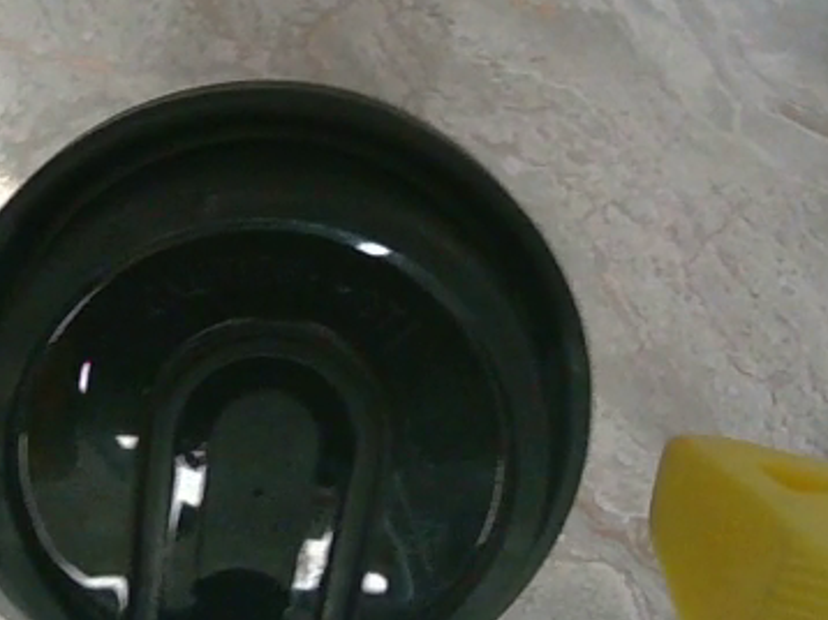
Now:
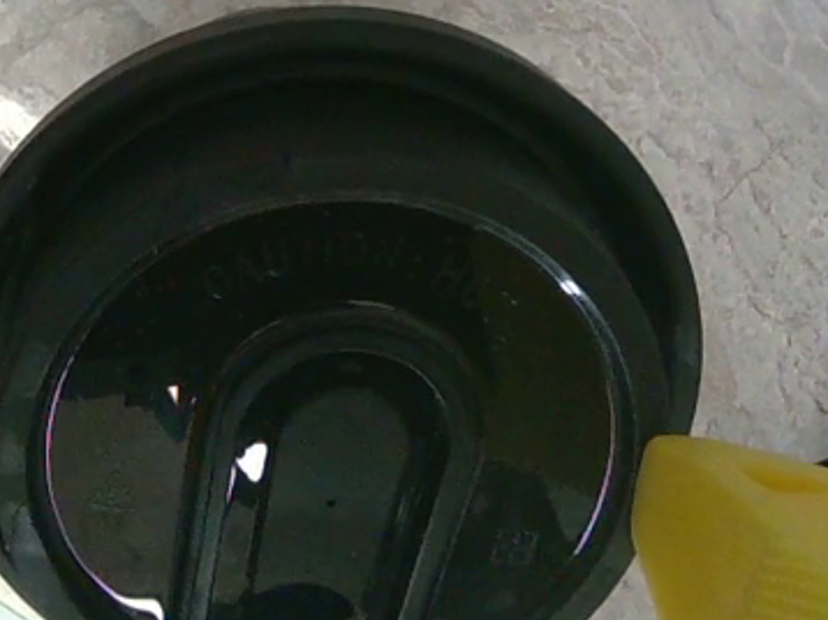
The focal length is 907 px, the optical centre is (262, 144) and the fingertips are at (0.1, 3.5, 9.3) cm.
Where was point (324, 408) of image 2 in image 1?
[247, 406]
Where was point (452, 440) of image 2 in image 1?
[358, 439]
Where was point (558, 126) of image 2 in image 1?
[448, 172]
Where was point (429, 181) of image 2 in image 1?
[325, 215]
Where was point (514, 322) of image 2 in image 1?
[401, 330]
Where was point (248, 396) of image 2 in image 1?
[184, 395]
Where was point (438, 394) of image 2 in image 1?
[342, 395]
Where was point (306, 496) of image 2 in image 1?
[236, 486]
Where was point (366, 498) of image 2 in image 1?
[287, 489]
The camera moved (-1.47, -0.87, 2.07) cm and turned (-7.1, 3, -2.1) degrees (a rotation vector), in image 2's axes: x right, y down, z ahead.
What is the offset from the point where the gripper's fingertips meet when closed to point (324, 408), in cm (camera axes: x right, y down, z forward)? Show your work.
In image 1: (247, 406)
Lens distortion: small
Without the rotation = (247, 406) rotated by (7.1, -3, 2.1) degrees = (193, 287)
Shift in x = 193 - 324 = -131 px
Pixels from centre = 193 - 262 = -69 px
Depth = (focal length * move right - pixels from centre * move ahead) / shift = (907 * (-1.47) - (-69) * 2.07) / (-131) = (-1333.29 - (-142.83)) / (-131) = -1190.46 / (-131) = 9.1 cm
Right of the camera = (x - centre x) * depth / focal length = (324 - 262) * 9.1 / 907 = 0.6 cm
Down from the camera = (y - centre y) * depth / focal length = (408 - 144) * 9.1 / 907 = 2.6 cm
From the fingertips = (right, down, depth) - fingertips = (0.6, 2.6, 9.1) - (0.1, 3.5, 9.3) = (0.5, -0.9, -0.2) cm
If I closed now, would that point be between the fingertips? yes
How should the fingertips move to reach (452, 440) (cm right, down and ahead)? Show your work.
In image 1: (358, 439)
Lens distortion: small
Without the rotation = (358, 439) rotated by (7.1, -3, 2.1) degrees = (299, 320)
Shift in x = 299 - 452 = -153 px
Pixels from centre = 299 - 262 = 37 px
Depth = (focal length * move right - pixels from centre * move ahead) / shift = (907 * (-1.47) - 37 * 2.07) / (-153) = (-1333.29 - 76.59) / (-153) = -1409.88 / (-153) = 9.2 cm
Right of the camera = (x - centre x) * depth / focal length = (452 - 262) * 9.2 / 907 = 1.9 cm
Down from the camera = (y - centre y) * depth / focal length = (440 - 144) * 9.2 / 907 = 3.0 cm
From the fingertips = (right, down, depth) - fingertips = (1.9, 3.0, 9.2) - (0.1, 3.5, 9.3) = (1.8, -0.5, -0.1) cm
If I closed now, would that point be between the fingertips? yes
